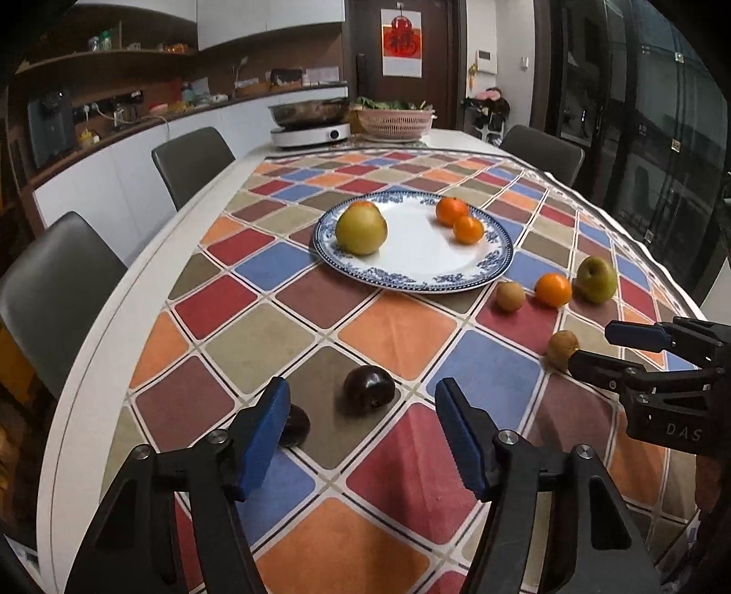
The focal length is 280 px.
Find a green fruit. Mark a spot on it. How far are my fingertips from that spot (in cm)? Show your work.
Where the fingertips would meet: at (362, 383), depth ~ 13.1 cm
Green fruit: at (361, 230), depth ~ 24.9 cm
Ahead = object depth - fingertip depth = 24.9 - 13.1 = 11.8 cm
Right of the fingertips ~ -0.1 cm
Down from the fingertips ~ -10.8 cm
Distance = sqrt(ahead**2 + right**2 + down**2) = sqrt(11.8**2 + (-0.1)**2 + (-10.8)**2) = 16.0 cm
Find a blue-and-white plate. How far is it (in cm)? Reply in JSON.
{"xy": [420, 258], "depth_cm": 27.1}
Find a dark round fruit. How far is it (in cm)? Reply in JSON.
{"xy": [295, 432], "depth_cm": 13.9}
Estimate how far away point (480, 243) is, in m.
0.29
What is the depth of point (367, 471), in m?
0.14
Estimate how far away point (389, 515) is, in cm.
11.7
